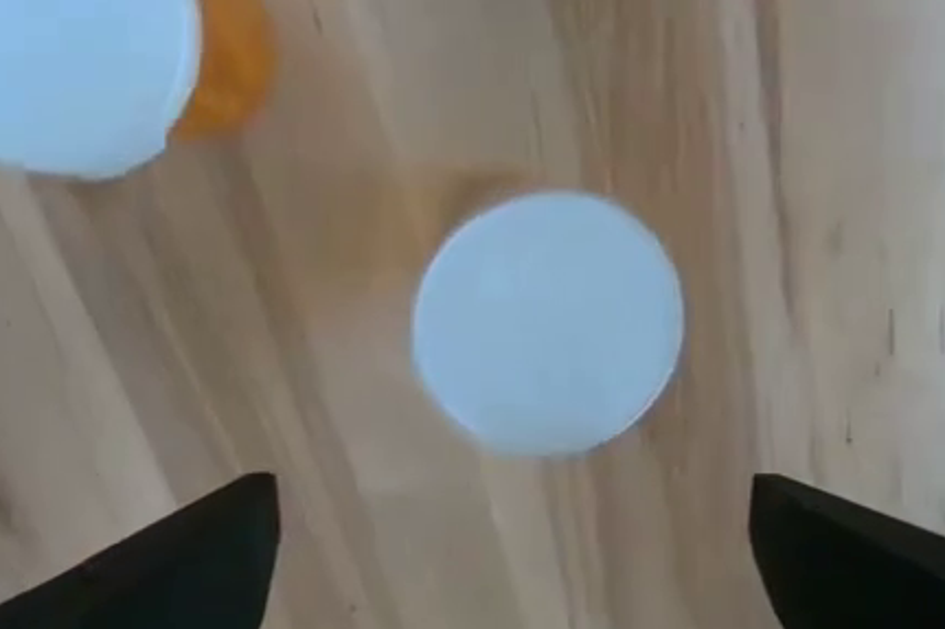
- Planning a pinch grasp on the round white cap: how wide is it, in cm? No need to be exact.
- Maybe 4 cm.
